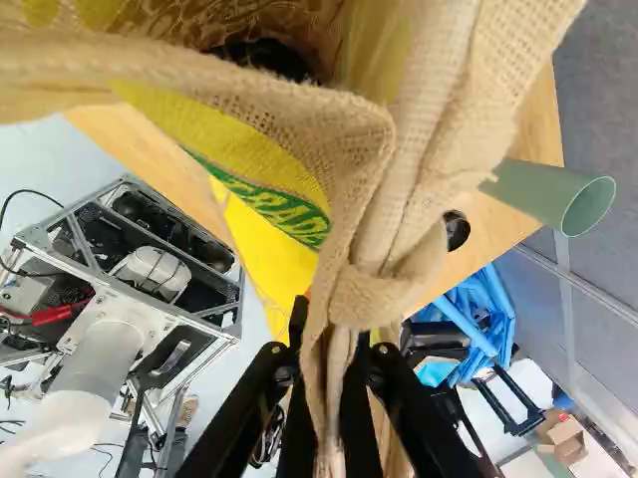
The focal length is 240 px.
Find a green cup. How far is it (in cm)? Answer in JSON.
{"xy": [568, 199], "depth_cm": 30.0}
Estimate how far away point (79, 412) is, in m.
0.413
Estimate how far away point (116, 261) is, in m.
0.697
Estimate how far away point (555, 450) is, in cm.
366.6
